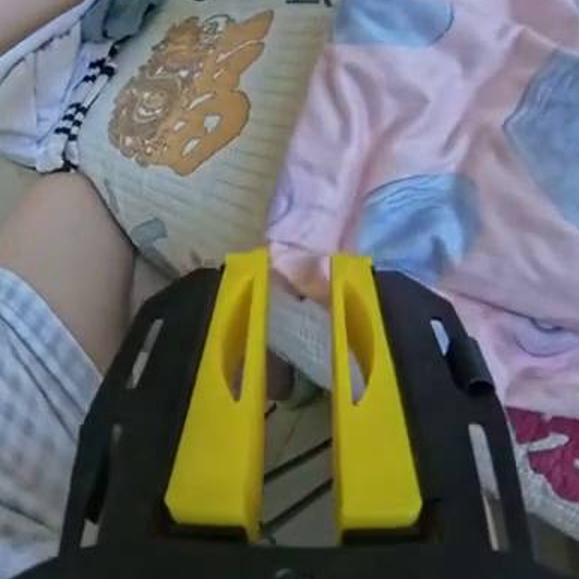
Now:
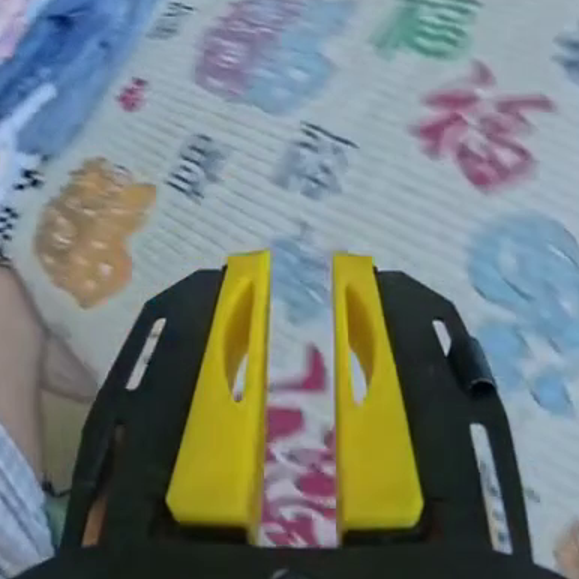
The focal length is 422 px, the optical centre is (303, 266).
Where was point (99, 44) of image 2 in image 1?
out of view
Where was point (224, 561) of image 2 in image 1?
on the gripper
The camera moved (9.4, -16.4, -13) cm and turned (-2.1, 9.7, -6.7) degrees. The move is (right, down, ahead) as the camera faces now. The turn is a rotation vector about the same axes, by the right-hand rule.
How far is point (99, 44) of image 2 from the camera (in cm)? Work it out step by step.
Match in image 1: out of view, so can't triangulate
Estimated depth ≈ 43.7 cm
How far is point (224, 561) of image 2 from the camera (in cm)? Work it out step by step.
Match in image 1: it moves with the camera, so can't triangulate
Estimated depth ≈ 4.7 cm
